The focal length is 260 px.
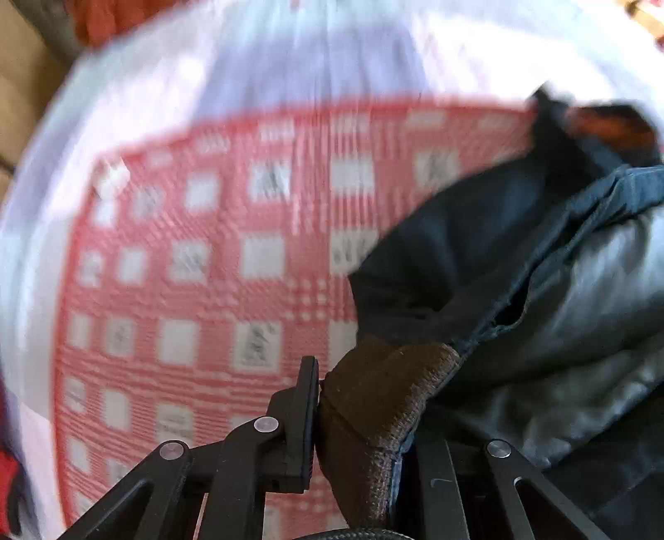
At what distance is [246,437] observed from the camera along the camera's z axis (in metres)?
0.063

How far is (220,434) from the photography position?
0.643 ft

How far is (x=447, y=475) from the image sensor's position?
4.8 centimetres

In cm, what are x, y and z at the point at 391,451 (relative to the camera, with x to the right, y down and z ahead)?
(1.6, 4.4, 5.9)

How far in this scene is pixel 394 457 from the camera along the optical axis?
2.30 inches

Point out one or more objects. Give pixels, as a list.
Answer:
- red checked blanket [199,291]
- bed [257,54]

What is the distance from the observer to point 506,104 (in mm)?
256

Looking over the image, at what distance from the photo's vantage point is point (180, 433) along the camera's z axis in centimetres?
20.0

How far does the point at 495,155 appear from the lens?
22.8 cm

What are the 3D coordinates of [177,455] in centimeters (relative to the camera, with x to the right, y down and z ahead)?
(-4.0, 4.5, 5.1)

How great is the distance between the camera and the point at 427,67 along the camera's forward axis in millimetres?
301
